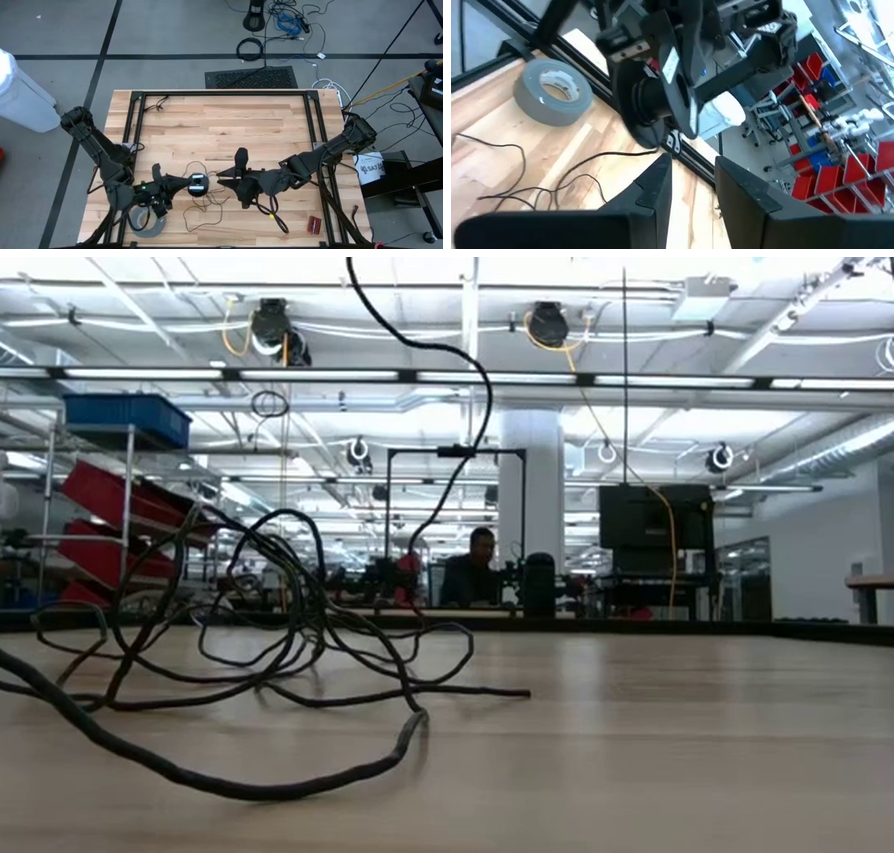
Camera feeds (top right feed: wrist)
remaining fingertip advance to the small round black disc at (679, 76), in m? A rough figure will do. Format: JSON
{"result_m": 0.08}

